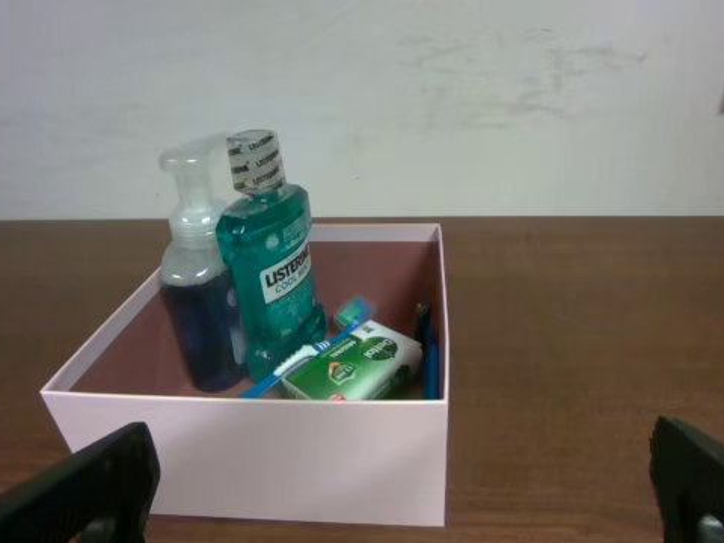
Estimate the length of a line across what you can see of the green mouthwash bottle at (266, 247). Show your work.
True size: about 15.6 cm
Opposite edges: (250, 129), (282, 361)
Apparent size = sqrt((282 - 250)^2 + (361 - 129)^2) = 234 px
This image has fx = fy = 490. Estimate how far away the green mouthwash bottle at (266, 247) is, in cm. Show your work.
Distance = focal length * true size / apparent size = 490 * 15.6 / 234 = 32.7 cm
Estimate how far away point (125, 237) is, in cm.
60.0
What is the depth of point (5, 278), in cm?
52.1
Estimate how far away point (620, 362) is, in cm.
37.0
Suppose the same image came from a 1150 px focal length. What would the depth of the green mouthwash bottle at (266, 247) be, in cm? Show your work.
Distance = focal length * true size / apparent size = 1150 * 15.6 / 234 = 76.7 cm
